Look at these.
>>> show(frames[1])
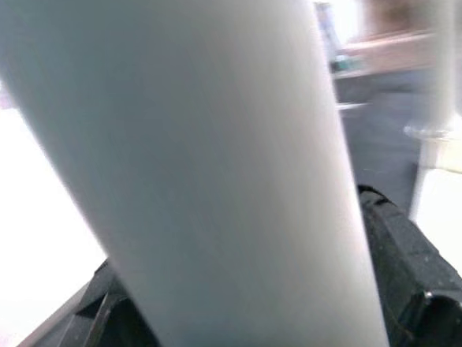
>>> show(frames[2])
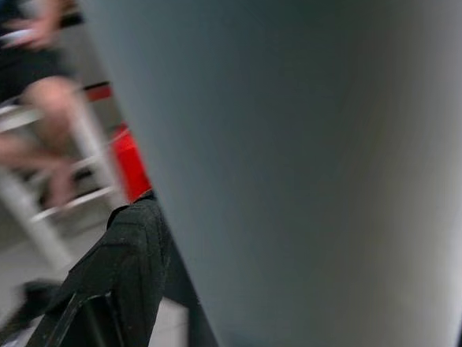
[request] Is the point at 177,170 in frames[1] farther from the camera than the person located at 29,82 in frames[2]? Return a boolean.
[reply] false
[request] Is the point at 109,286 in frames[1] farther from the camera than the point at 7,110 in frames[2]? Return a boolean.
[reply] false
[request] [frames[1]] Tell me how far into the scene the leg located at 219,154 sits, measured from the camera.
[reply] ~44mm
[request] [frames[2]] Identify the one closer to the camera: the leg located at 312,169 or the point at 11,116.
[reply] the leg located at 312,169
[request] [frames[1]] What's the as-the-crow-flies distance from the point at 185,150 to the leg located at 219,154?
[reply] ~5mm
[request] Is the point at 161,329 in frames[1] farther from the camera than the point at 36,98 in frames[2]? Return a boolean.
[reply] false
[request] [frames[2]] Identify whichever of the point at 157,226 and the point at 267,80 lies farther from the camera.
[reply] the point at 157,226
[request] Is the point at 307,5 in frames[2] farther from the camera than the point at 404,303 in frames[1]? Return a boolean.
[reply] false
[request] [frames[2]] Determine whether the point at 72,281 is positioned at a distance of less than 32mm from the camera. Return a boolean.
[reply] false
